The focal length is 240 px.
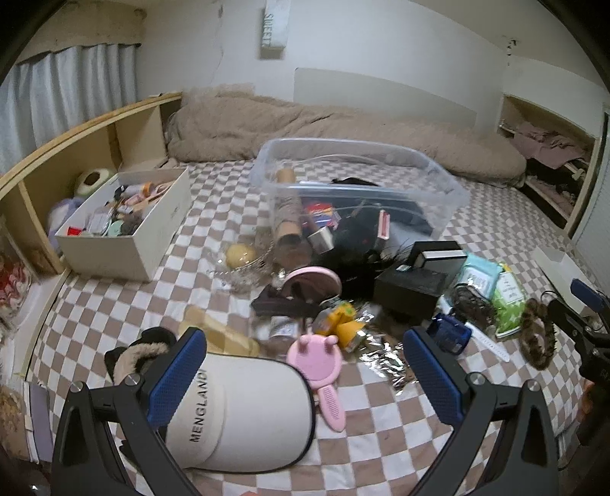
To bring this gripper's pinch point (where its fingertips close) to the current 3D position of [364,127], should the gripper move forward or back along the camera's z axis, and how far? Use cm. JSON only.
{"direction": "forward", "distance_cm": 75.2}

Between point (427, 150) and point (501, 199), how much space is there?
1.388 feet

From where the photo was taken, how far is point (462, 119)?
0.889 meters

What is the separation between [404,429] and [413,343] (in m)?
0.250

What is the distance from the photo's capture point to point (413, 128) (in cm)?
87.4

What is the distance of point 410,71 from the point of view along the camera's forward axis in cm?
80.6

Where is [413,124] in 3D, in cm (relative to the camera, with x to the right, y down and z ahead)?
(50.6, -63.0, 88.1)

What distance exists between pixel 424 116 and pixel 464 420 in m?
1.336

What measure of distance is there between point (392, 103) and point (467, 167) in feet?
1.652

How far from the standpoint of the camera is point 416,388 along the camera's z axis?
281mm

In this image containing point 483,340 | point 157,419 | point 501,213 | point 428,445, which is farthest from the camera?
point 501,213

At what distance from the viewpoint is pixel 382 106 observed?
97.4 centimetres

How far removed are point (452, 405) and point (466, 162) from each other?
1.080 metres

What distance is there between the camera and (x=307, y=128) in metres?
0.868

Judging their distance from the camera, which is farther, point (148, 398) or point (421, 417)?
point (421, 417)

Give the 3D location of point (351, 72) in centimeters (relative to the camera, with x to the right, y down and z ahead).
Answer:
(23.1, -93.6, 88.4)

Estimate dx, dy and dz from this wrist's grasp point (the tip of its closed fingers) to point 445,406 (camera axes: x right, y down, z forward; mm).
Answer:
(53, 21, -66)

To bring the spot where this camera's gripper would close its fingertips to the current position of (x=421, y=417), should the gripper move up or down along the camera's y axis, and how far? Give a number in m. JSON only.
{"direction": "down", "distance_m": 0.188}

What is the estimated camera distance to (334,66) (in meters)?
0.876

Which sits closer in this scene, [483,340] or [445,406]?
[445,406]

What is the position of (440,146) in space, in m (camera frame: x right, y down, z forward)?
(0.598, -0.500, 0.825)

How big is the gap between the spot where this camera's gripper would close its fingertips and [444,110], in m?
1.341

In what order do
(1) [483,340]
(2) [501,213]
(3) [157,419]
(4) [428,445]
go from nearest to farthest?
(3) [157,419] < (4) [428,445] < (1) [483,340] < (2) [501,213]

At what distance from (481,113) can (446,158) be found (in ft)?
1.688

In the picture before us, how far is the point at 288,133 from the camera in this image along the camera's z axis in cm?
86.8

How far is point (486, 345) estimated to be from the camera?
319 millimetres
